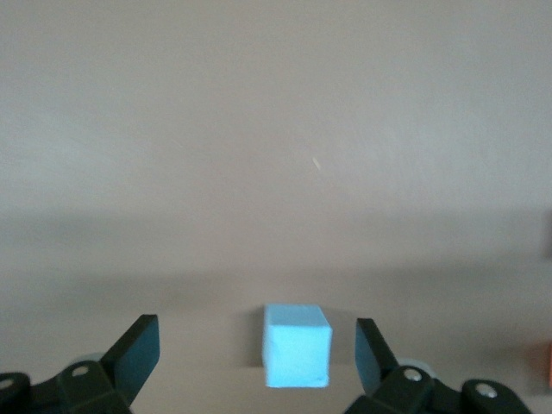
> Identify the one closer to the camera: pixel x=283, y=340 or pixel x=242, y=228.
Pixel x=283, y=340.
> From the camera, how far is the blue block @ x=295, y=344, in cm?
Approx. 31.1 centimetres.
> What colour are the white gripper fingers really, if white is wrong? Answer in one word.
Black
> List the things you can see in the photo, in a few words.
Light blue block, two gripper fingers, reddish object at right edge
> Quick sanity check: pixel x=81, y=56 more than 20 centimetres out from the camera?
Yes.
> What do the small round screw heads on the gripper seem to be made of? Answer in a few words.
Shiny metal
